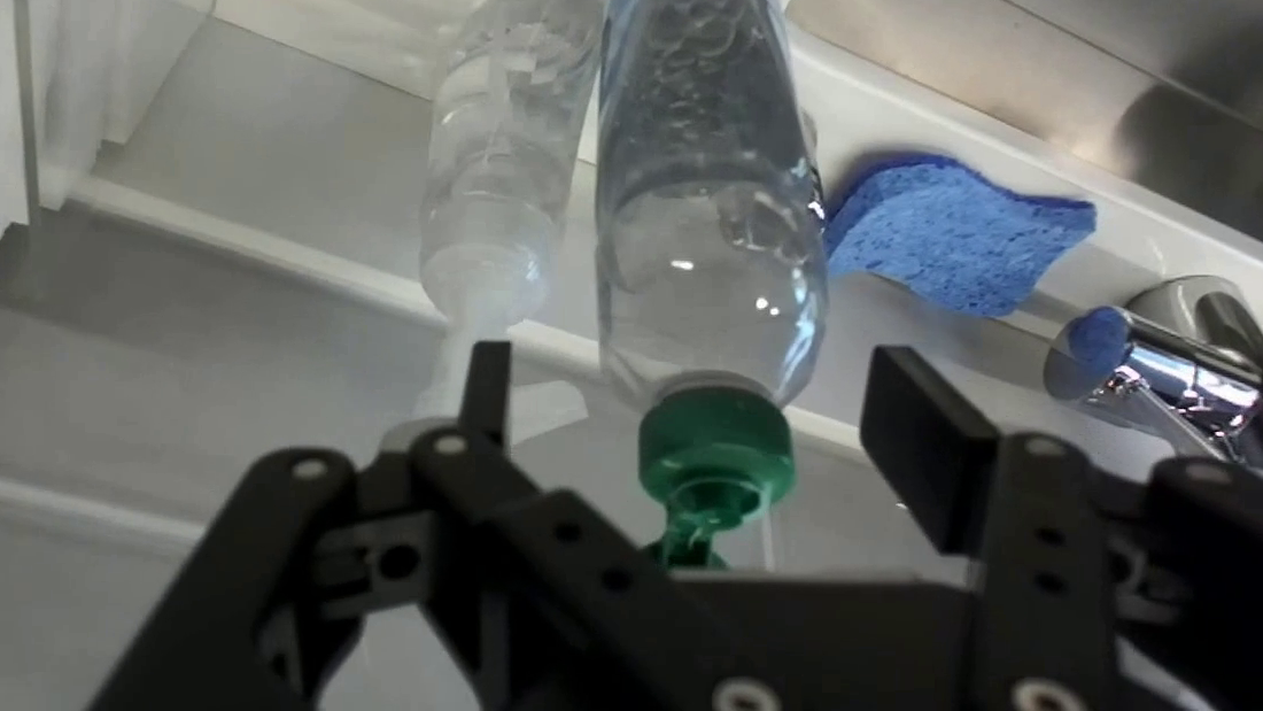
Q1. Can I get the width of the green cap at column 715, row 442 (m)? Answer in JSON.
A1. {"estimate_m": 0.030}

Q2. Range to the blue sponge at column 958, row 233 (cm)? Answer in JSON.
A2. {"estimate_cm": 38.4}

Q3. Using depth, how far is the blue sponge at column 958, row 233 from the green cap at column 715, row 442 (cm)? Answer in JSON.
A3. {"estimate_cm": 28.2}

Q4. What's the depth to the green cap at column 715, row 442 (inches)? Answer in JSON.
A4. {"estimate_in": 6.2}

